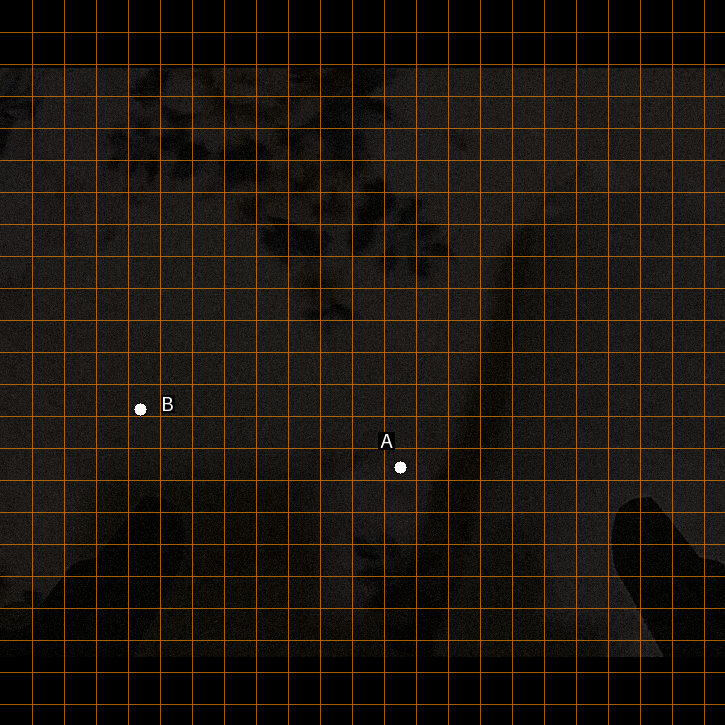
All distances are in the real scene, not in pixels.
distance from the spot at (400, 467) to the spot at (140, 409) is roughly 10.8 centimeters
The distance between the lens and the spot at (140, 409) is 20.9 centimeters.
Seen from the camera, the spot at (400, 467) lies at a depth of 18.9 centimeters.
